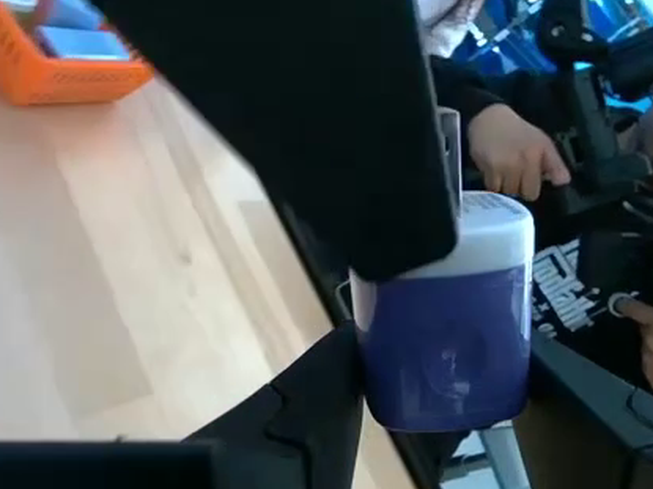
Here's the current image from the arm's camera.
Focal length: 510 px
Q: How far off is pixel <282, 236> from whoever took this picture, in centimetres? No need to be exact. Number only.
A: 48
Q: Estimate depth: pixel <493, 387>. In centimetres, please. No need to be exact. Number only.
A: 8
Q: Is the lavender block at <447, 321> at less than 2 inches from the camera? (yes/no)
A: No
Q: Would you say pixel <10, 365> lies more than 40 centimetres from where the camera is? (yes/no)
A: No
